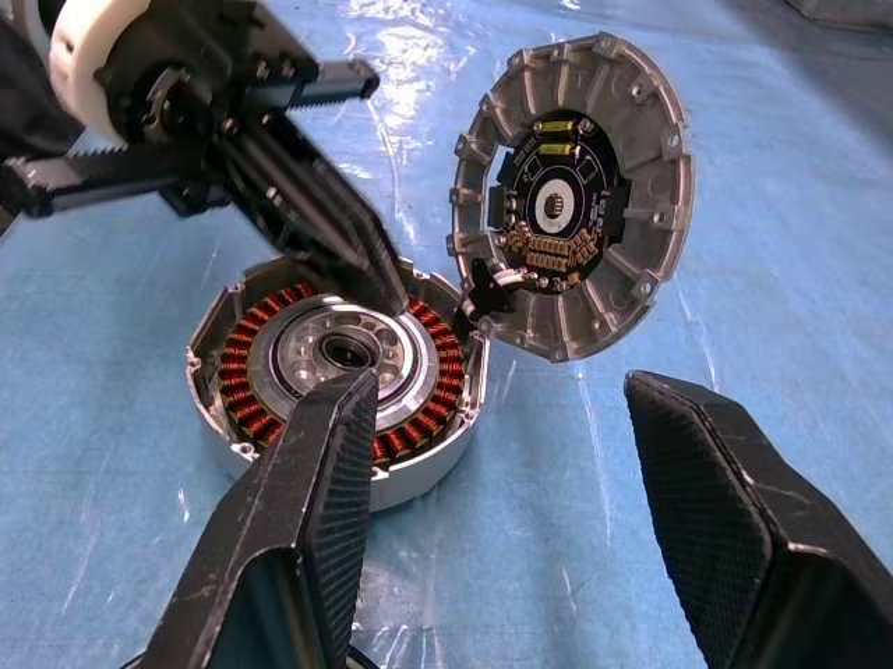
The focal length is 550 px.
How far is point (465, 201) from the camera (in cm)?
18.7
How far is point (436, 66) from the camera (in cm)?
39.8
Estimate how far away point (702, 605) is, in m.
0.074
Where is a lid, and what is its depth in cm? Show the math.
Position in the image: (572, 195)
Opposite edges: (562, 362), (581, 39)
Size in the image = sqrt((581 - 562)^2 + (362 - 39)^2) = 324 px
True size ≈ 8.6 cm
Depth = focal length * true size / size in the image = 550 * 8.6 / 324 = 14.6 cm
